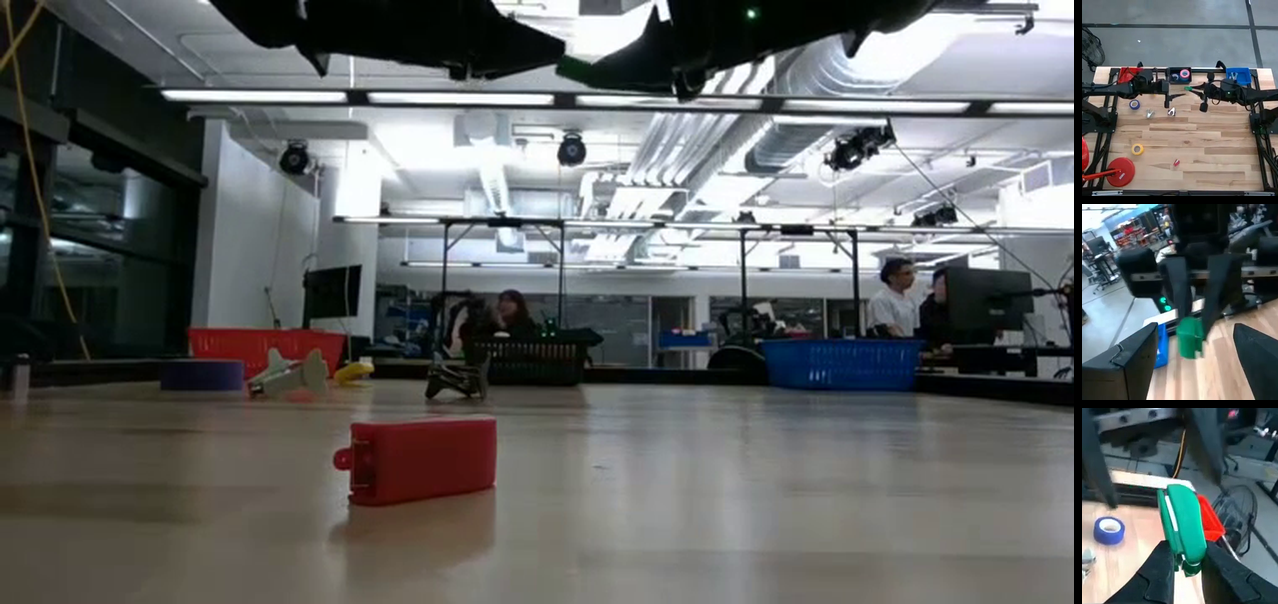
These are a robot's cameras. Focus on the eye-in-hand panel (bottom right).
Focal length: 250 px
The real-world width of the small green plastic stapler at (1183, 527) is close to 1.6 cm.
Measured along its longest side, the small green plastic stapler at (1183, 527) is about 4.1 cm.
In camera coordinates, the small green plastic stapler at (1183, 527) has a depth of 10.1 cm.
